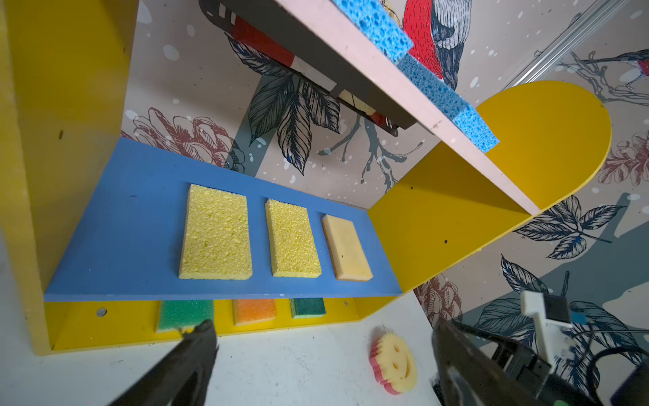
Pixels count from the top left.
- Before I go further, how long is the pale sponge located at x=217, y=239?
[1] 119 mm
[2] 199 mm
- 1
- Tell me how far into the scene the blue sponge located at x=366, y=13 sits, measured from the camera.
[1] 117 mm
[2] 180 mm
[3] 76 mm
- 1
- When you look at this picture and think about how far things are from the camera, which would you say is nearer, the green sponge located at x=183, y=315 or the blue board?
[1] the blue board
[2] the green sponge
- 1
